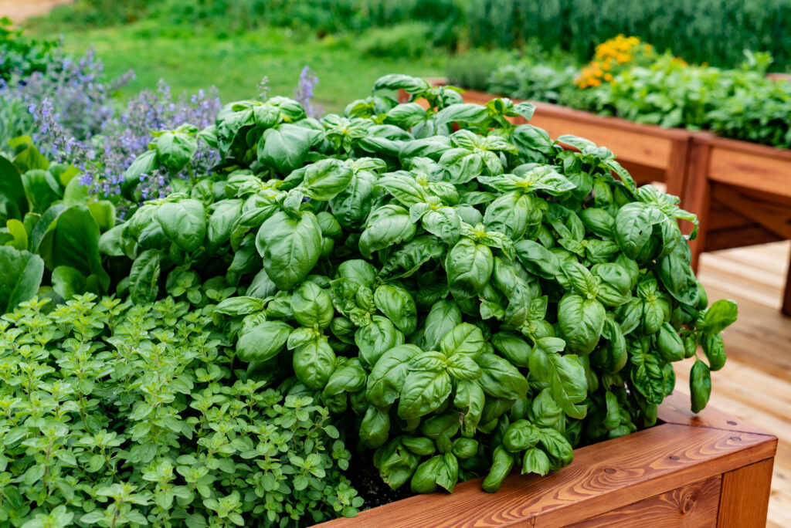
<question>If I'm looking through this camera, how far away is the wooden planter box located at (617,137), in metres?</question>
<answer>3.67m</answer>
